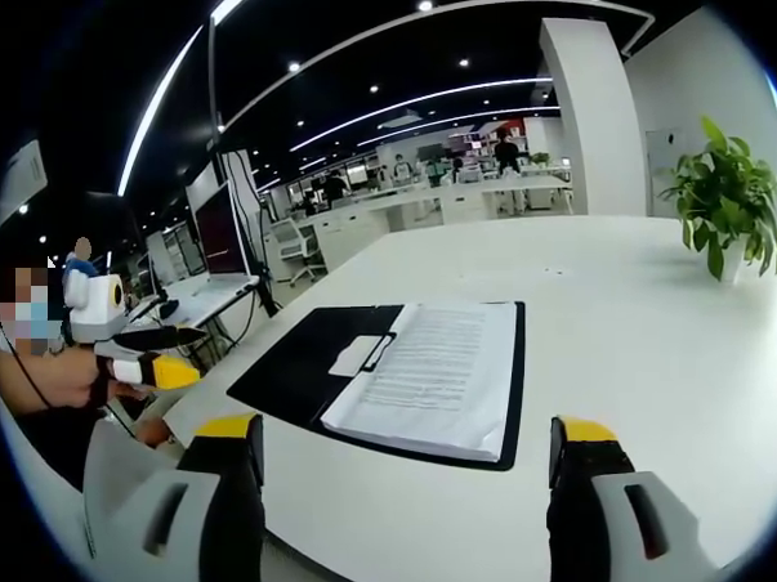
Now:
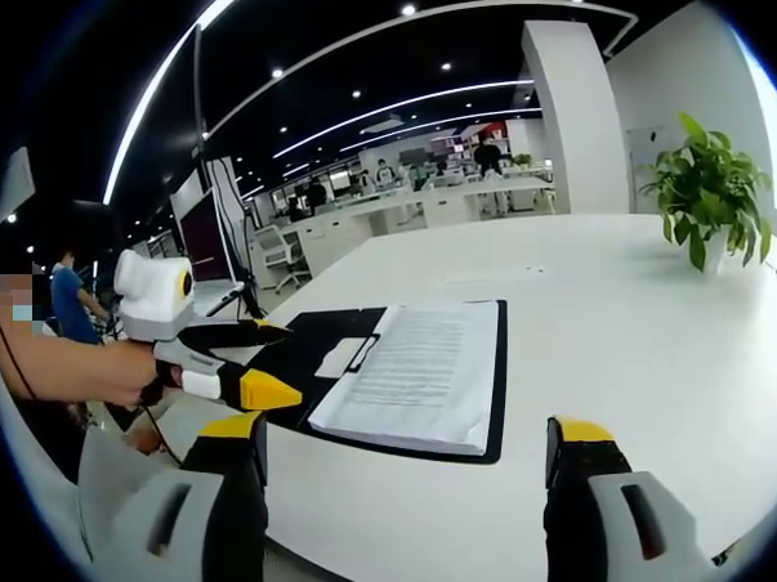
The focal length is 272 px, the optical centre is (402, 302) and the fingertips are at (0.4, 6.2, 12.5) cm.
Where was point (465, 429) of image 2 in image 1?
[481, 434]
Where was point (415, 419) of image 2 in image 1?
[430, 422]
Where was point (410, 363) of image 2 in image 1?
[426, 364]
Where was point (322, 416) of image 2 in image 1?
[335, 416]
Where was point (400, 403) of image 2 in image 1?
[415, 405]
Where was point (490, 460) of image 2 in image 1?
[504, 467]
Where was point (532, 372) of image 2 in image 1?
[549, 377]
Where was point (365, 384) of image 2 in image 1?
[380, 384]
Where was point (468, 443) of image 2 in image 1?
[483, 449]
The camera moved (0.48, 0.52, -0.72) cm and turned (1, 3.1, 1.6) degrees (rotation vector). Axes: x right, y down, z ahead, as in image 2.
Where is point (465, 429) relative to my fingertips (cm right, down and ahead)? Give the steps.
Same point in image 1: (481, 434)
Lens distortion: too large to triangulate
Estimated depth ~ 24.8 cm
Right of the camera ~ 6.4 cm
Down from the camera ~ 12.8 cm
Offset = (right, down, depth) - fingertips = (6.4, 12.8, 24.8) - (0.4, 6.2, 12.5) = (6.0, 6.6, 12.3) cm
Between the fingers? no
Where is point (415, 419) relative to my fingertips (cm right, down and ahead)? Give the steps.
Same point in image 1: (430, 422)
Lens distortion: small
With the camera's turn undone = (430, 422) rotated by (-1, -3.1, -1.6) degrees = (419, 427)
Shift in y = 427 - 419 = 8 px, too small to triangulate
Estimated depth ~ 27.9 cm
Right of the camera ~ 1.4 cm
Down from the camera ~ 12.8 cm
Offset = (right, down, depth) - fingertips = (1.4, 12.8, 27.9) - (0.4, 6.2, 12.5) = (1.0, 6.6, 15.4) cm
Between the fingers? no
